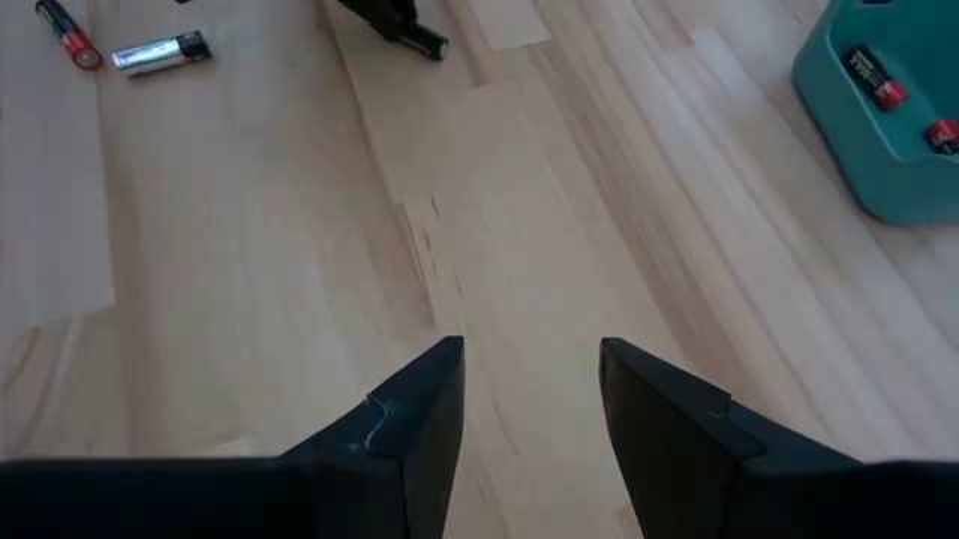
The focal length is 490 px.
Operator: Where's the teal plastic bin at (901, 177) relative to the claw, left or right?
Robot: Right.
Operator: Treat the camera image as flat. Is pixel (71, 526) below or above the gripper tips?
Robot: Below.
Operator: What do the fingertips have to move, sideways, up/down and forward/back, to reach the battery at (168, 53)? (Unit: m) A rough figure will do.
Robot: Left: 0.19 meters, up: 0.08 meters, forward: 0.21 meters.
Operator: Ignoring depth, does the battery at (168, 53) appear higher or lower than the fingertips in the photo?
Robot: Higher.
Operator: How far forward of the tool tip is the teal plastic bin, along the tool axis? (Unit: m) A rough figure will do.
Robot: Around 0.16 meters.
